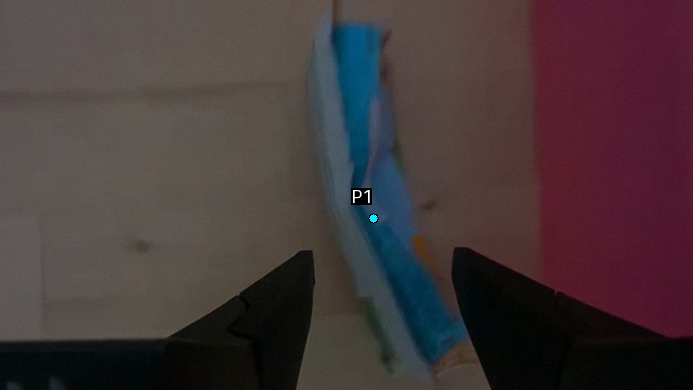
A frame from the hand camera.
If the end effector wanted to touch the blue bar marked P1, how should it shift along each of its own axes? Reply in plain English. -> 0.2 cm to the left, 1.1 cm up and 0.7 cm forward to reach the blue bar marked P1.
